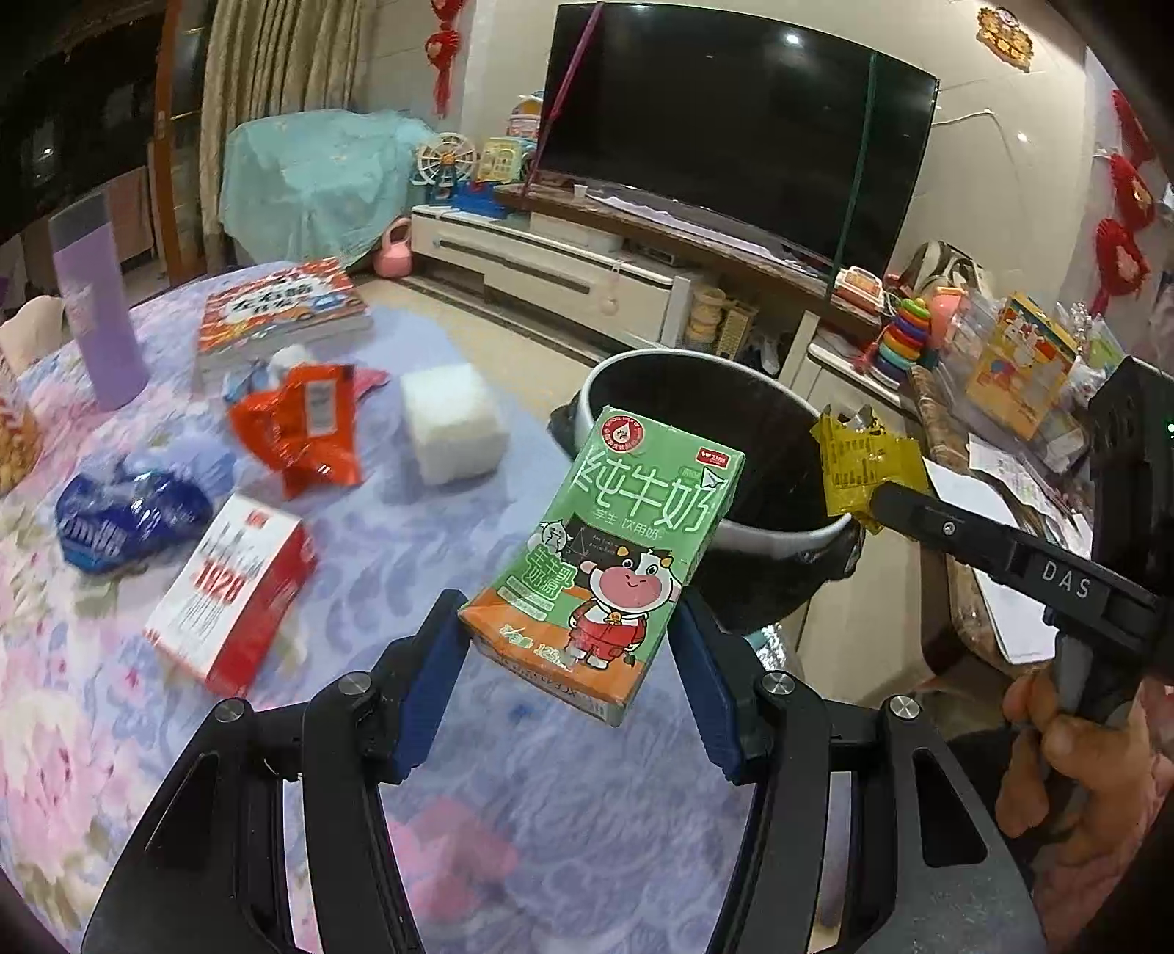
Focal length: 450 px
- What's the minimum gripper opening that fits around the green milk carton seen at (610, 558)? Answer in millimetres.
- 41 millimetres
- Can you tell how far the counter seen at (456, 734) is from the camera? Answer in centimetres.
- 15.5 centimetres
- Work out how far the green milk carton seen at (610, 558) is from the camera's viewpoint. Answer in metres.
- 0.112 metres
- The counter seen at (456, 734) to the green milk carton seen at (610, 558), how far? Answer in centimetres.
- 10.5 centimetres
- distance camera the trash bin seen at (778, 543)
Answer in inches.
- 8.3 inches
